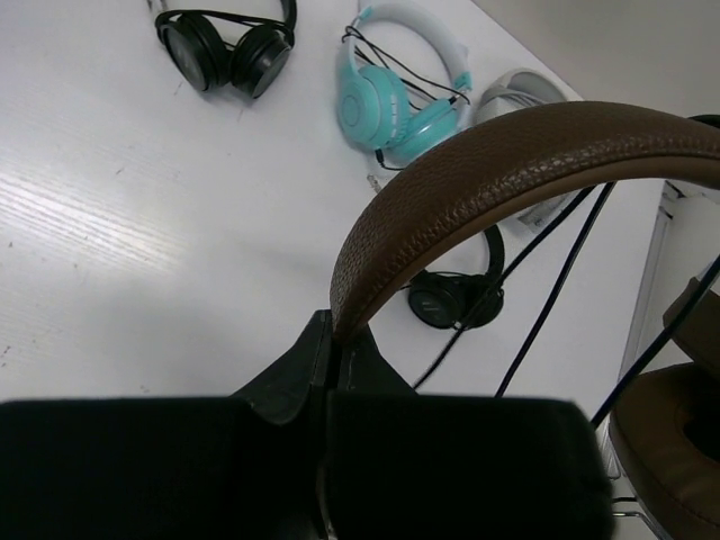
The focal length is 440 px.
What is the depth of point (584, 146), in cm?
9.2
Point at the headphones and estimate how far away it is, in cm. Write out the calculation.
Location: (210, 64)
Opposite edges: (171, 57), (292, 46)
Apparent size = √((292 − 171)² + (57 − 46)²) = 121 px
True size ≈ 11.9 cm
Distance = focal length × true size / apparent size = 440 × 11.9 / 121 = 43.3 cm
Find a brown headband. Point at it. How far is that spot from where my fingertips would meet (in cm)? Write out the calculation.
Where the fingertips would meet: pixel (342, 323), depth ≈ 14.9 cm
Brown headband: pixel (529, 156), depth ≈ 9.5 cm
Forward = object depth − fingertip depth = 9.5 − 14.9 = -5.4 cm
Right of the fingertips ≈ 4.3 cm
Down from the fingertips ≈ -4.2 cm
Distance = √(forward² + right² + down²) = √((-5.4)² + 4.3² + (-4.2)²) = 8.1 cm
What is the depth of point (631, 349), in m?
0.779
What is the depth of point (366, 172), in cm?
53.6
